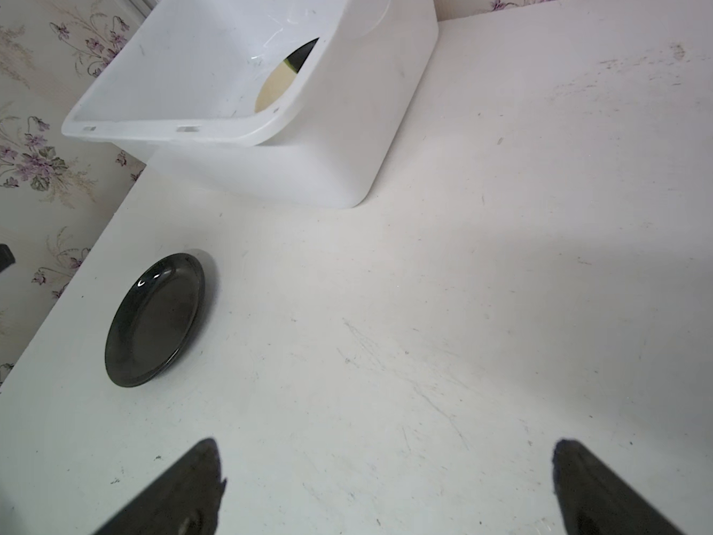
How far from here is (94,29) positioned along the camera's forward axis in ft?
2.08

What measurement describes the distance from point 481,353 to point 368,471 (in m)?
0.11

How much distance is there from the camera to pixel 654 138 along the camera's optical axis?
0.26 metres

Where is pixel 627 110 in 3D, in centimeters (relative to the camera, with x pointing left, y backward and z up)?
(-22.8, -27.9, 12.3)

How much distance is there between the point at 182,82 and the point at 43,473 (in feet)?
1.66

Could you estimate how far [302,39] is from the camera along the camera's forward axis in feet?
1.81

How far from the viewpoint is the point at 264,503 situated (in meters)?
0.29

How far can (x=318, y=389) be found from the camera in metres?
0.31

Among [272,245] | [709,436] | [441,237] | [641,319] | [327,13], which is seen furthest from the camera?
[327,13]

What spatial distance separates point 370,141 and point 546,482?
290 millimetres

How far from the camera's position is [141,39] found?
1.699 ft

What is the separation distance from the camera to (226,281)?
1.400 ft

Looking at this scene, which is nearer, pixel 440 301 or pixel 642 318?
pixel 642 318

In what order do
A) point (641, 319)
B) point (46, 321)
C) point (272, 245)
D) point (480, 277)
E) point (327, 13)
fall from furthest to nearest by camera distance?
1. point (46, 321)
2. point (327, 13)
3. point (272, 245)
4. point (480, 277)
5. point (641, 319)

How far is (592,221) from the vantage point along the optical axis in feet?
0.84

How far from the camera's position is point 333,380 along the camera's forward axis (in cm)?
30.8

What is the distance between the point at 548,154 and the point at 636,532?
0.30 m

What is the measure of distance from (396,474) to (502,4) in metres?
0.50

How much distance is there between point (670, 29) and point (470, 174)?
211 millimetres

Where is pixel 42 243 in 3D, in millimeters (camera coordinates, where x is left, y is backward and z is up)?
(513, -632, 38)

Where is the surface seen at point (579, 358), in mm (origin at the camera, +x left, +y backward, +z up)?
(-147, -227, -56)

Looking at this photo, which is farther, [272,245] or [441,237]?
[272,245]

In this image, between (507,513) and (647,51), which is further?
(647,51)
